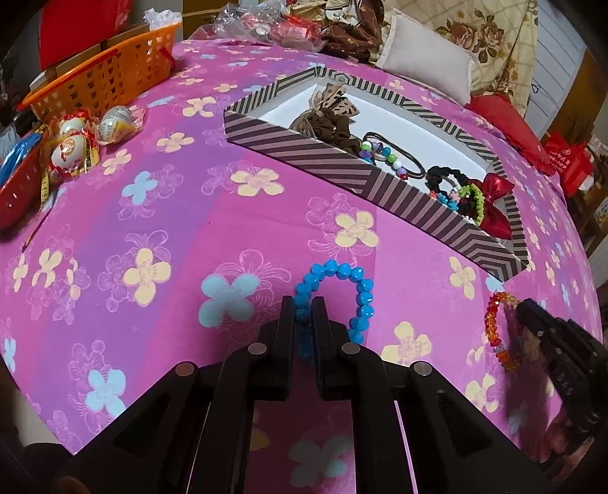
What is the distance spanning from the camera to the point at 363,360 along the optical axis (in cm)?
7.1

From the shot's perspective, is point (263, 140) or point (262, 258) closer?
point (262, 258)

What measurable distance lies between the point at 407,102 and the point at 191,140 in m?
0.309

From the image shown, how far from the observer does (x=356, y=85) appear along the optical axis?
298 millimetres

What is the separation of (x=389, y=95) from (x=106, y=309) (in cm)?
42.6

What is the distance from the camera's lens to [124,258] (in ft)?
0.451

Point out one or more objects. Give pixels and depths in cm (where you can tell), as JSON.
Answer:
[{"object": "striped tray", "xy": [342, 158], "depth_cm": 17.3}, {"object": "orange basket", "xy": [103, 82]}, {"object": "red basket", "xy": [17, 190]}, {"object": "blue bead bracelet", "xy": [361, 285]}]

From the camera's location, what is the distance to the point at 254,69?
0.355 meters

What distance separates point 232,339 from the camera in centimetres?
12.5

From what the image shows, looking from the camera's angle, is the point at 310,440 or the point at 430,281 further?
the point at 430,281

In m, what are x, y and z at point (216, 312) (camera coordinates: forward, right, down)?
(0.132, -0.051, 0.039)

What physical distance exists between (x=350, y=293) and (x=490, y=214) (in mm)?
199

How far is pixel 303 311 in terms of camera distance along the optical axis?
0.127 metres

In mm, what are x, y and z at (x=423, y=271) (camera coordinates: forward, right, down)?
(169, 98, 18)

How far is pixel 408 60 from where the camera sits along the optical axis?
1.927 ft

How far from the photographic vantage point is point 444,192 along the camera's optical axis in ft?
0.685

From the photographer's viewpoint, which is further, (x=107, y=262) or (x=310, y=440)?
(x=107, y=262)

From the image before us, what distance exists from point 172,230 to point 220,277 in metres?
0.055
